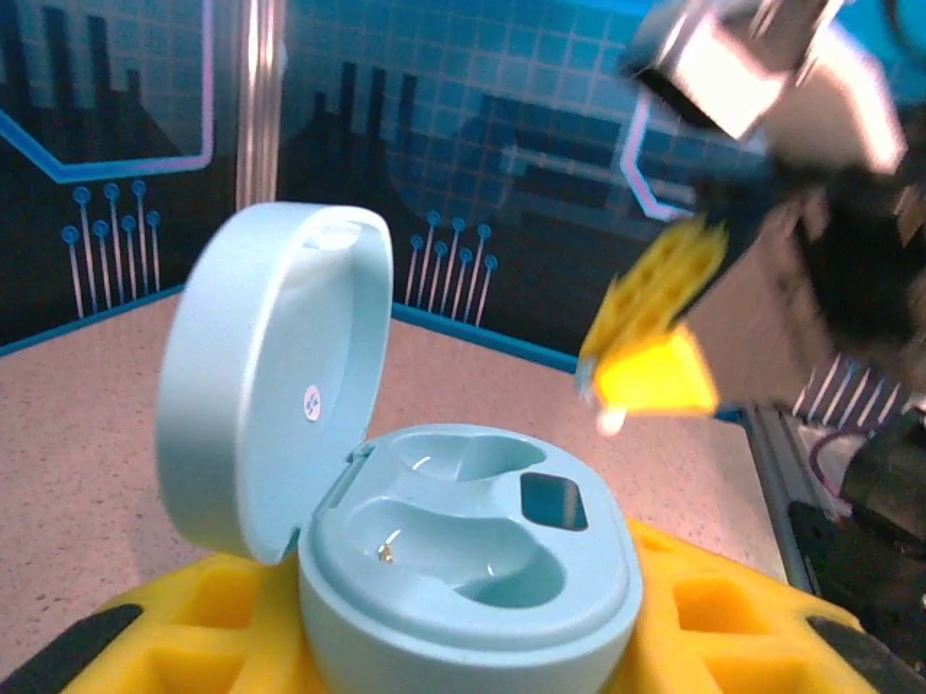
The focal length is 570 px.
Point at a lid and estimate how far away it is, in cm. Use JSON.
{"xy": [275, 354], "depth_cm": 6.7}
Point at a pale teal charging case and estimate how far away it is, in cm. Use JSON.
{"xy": [468, 557], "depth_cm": 6.7}
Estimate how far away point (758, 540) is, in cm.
47.7
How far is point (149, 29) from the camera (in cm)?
60.3
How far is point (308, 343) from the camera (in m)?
0.079
